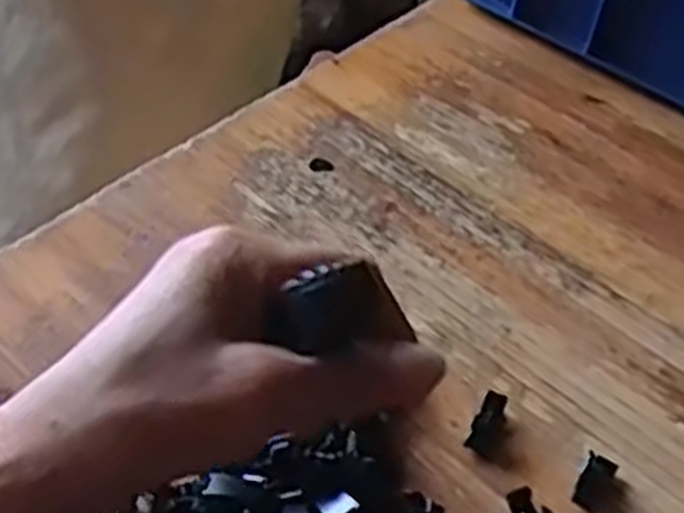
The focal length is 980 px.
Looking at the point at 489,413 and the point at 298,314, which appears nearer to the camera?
the point at 298,314

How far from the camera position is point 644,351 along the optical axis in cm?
42.8

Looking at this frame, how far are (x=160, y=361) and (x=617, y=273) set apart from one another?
271 millimetres

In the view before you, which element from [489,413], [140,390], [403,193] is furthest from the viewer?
[403,193]

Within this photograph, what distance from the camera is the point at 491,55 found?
1.838 ft

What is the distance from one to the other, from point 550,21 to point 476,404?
0.258 meters

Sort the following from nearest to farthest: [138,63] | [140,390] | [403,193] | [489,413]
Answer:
[140,390]
[489,413]
[403,193]
[138,63]

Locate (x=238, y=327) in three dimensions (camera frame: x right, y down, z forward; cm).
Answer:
(-2.7, 1.8, 25.6)

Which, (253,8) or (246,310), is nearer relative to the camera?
(246,310)

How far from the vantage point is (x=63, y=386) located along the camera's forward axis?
25.3 centimetres

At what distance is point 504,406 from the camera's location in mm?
397

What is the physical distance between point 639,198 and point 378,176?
0.416 feet

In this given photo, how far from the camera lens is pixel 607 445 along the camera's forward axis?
1.291 ft

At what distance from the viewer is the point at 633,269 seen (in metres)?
0.460

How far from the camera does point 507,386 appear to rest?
408 mm

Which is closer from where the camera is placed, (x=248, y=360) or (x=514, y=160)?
(x=248, y=360)

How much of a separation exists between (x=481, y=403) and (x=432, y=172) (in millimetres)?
136

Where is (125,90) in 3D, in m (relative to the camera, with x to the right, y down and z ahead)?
(-0.207, -0.158, 0.915)

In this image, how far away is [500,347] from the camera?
0.422 metres

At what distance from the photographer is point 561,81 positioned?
21.66 inches

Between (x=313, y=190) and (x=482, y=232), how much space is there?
0.271 ft

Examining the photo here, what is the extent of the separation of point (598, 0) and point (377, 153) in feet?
0.494

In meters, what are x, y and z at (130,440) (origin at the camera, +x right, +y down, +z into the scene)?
(-0.054, 0.047, 0.247)
